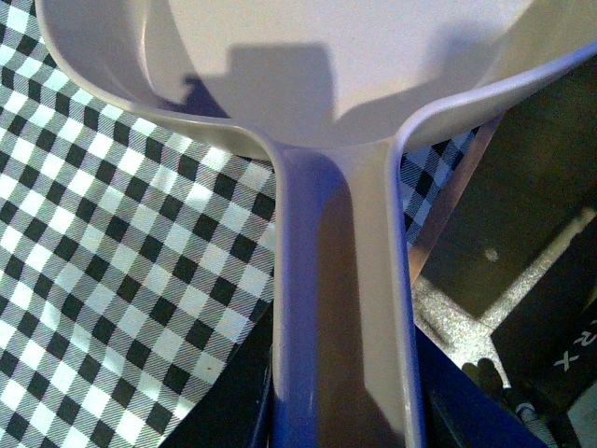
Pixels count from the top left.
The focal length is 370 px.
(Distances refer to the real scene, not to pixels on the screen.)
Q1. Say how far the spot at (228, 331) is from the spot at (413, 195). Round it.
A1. 10 centimeters.

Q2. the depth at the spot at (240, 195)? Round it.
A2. 17 centimeters.

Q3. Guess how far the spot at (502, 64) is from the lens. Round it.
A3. 15 centimeters.

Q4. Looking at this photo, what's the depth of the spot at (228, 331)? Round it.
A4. 16 centimeters.

